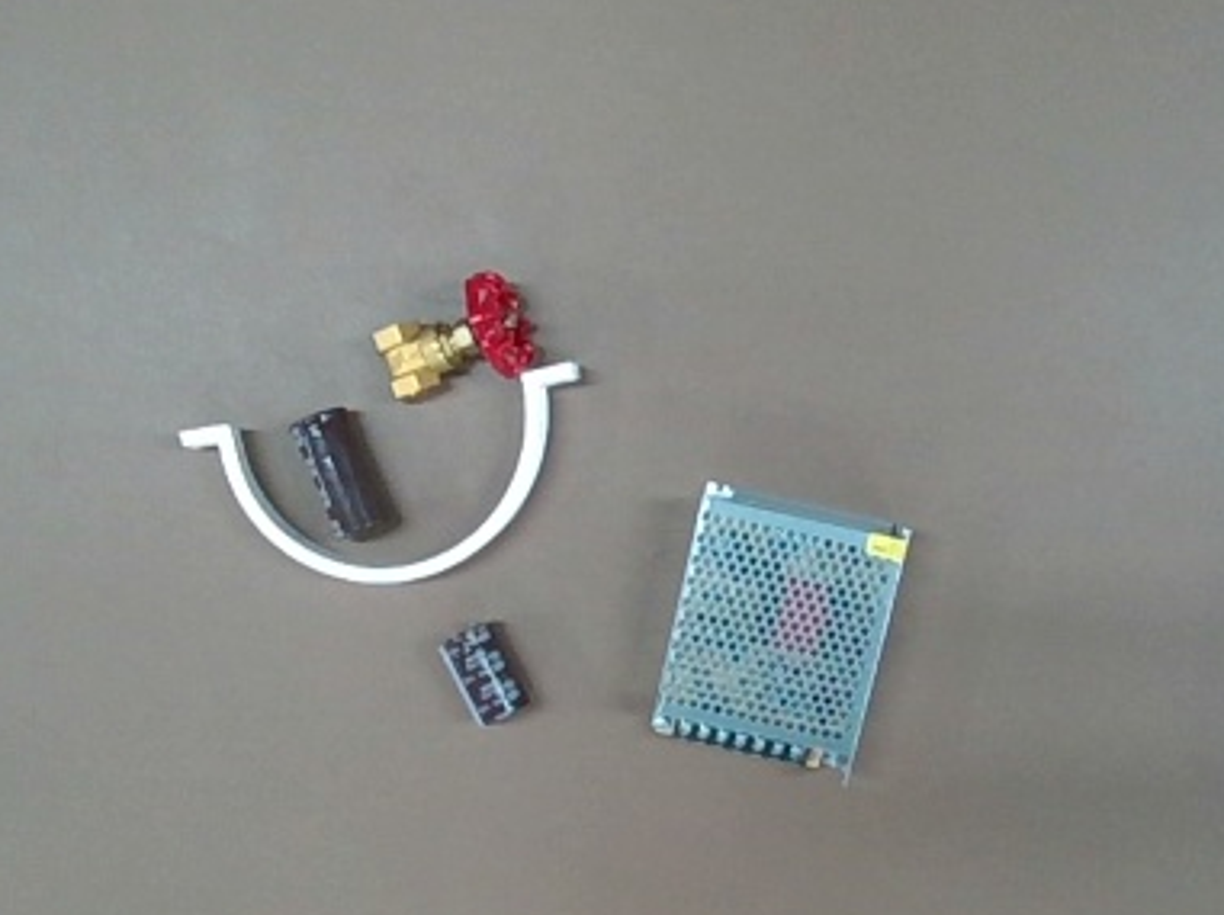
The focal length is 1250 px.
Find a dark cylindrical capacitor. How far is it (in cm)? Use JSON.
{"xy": [329, 438], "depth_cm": 60.5}
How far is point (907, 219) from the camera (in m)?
0.611
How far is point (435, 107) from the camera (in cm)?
60.9
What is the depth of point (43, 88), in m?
0.612
